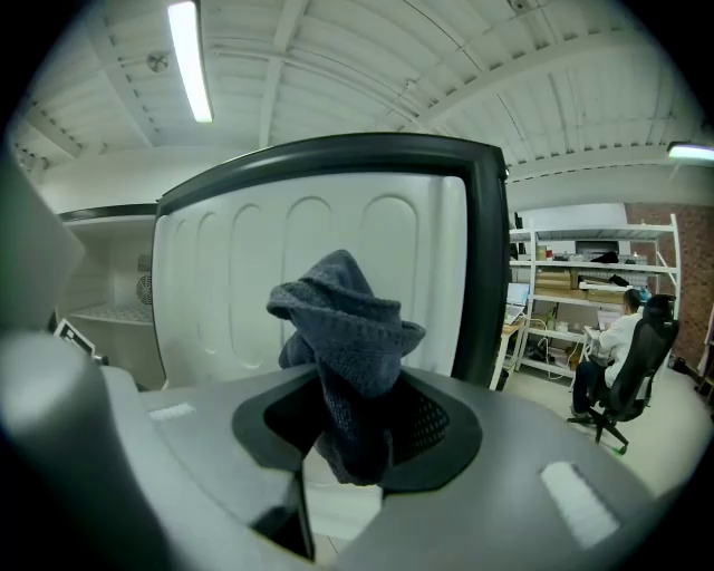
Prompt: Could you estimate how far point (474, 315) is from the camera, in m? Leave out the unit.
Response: 0.093

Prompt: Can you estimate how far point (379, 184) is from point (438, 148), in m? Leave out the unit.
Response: 0.047

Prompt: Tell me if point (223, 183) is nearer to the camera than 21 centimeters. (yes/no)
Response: yes

